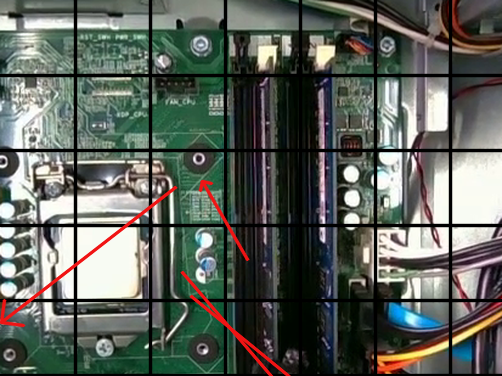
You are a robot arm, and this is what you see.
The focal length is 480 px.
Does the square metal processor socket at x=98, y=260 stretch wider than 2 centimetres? Yes.
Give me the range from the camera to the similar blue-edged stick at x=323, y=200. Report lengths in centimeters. The camera sees the similar blue-edged stick at x=323, y=200 at a depth of 17 centimetres.
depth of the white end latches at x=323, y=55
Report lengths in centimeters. Relative to the camera, the white end latches at x=323, y=55 sits at a depth of 17 centimetres.
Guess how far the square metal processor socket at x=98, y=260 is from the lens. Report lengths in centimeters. The depth of the square metal processor socket at x=98, y=260 is 18 centimetres.
